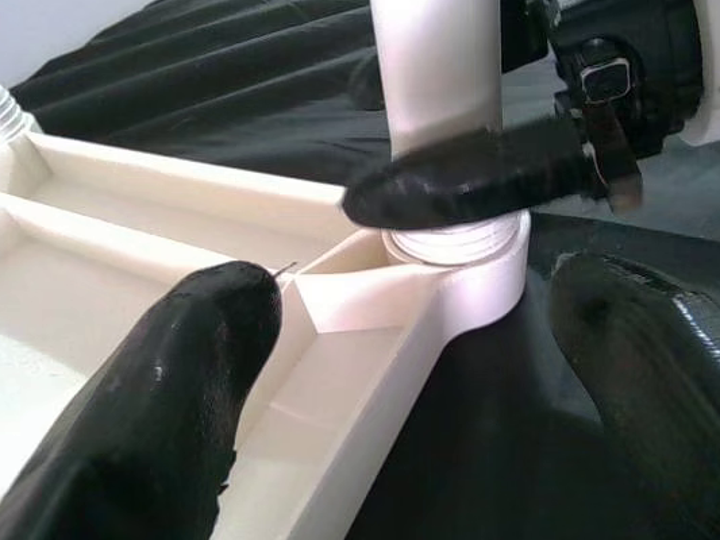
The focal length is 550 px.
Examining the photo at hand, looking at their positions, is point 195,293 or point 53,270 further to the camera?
point 53,270

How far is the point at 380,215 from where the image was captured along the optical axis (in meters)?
0.156

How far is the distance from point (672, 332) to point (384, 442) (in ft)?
0.400

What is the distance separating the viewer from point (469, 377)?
0.198m

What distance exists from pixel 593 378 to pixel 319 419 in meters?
0.113

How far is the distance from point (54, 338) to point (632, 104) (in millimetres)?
248

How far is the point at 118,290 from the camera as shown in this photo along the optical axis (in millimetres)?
258

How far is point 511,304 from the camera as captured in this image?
204 mm

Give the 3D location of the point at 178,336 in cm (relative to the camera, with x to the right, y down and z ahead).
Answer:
(-2.3, 0.8, 6.9)

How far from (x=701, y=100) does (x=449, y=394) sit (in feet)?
0.391

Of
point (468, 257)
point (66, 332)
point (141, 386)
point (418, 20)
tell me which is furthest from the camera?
point (66, 332)

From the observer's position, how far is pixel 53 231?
28.7cm

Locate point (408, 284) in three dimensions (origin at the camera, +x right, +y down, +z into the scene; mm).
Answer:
(17, 5, 188)

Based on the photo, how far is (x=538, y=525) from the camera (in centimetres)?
15.6

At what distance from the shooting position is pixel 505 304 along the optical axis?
20.1 centimetres

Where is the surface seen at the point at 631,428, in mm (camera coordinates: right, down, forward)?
(37, 22, 75)

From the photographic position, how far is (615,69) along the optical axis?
132 millimetres

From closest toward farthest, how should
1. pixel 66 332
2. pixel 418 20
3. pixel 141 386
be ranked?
pixel 141 386
pixel 418 20
pixel 66 332

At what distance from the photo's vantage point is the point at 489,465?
17.2 cm

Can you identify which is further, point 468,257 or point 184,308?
point 468,257

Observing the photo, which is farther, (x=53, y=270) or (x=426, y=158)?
(x=53, y=270)

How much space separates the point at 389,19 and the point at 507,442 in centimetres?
13.3
